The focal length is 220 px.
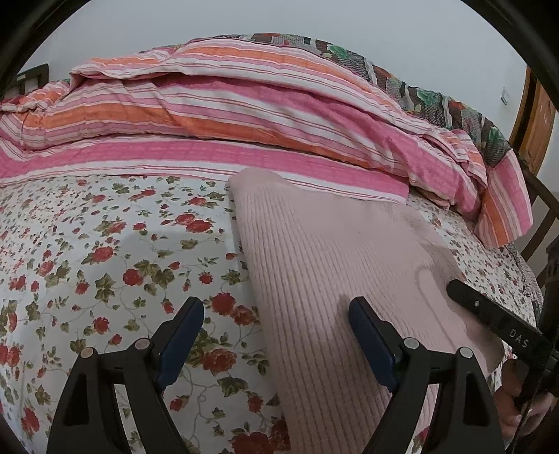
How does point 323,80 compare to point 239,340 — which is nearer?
point 239,340

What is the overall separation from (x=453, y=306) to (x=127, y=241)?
0.990 ft

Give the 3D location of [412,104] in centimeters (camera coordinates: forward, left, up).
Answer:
(40.2, -36.9, 37.3)

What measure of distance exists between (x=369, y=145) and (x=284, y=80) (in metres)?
0.190

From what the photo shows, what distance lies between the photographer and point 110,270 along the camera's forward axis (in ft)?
0.465

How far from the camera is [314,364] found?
0.322ft

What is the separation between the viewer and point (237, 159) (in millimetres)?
313

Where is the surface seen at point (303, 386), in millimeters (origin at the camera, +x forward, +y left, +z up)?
(91, -14, -73)

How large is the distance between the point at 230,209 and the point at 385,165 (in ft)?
1.050

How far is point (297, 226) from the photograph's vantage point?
6.88 inches

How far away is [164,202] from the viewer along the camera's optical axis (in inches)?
8.90

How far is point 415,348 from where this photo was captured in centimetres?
6.6

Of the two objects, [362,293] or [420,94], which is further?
[420,94]

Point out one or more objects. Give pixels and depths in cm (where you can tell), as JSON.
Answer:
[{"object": "wooden door", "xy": [535, 118]}, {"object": "floral bedsheet", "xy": [104, 251], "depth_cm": 15.3}, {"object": "patterned quilt", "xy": [429, 104], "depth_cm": 39.2}, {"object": "pale pink ribbed knit garment", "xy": [332, 265], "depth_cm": 14.6}]

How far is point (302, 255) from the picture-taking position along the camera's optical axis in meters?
0.150

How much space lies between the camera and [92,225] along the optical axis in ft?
0.556

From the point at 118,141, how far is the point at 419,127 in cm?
60.8

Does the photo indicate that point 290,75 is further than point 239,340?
Yes
